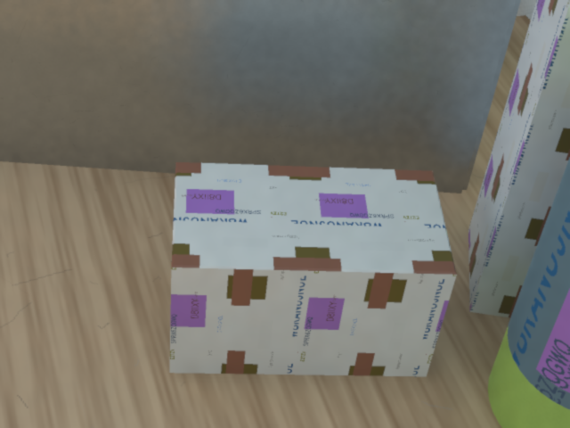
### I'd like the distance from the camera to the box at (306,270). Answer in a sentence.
The distance between the lens and the box at (306,270) is 436mm.

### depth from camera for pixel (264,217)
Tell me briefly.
Pixel (264,217) is at a depth of 457mm.

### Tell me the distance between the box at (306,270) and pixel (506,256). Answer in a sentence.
The straight-line distance between the box at (306,270) and pixel (506,256) is 114mm.

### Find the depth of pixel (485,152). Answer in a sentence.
The distance between the camera and pixel (485,152) comes out to 622mm.

